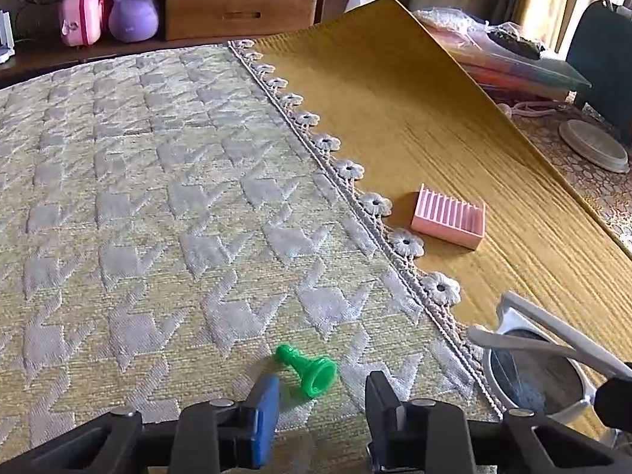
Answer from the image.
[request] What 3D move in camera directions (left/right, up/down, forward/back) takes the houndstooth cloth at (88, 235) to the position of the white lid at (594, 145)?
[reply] Right: 39.6 cm, then up: 10.8 cm, then forward: 15.6 cm
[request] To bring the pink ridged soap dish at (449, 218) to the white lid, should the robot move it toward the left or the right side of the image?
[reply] Right
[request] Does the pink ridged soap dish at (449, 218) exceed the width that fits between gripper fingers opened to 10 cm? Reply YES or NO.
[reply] NO
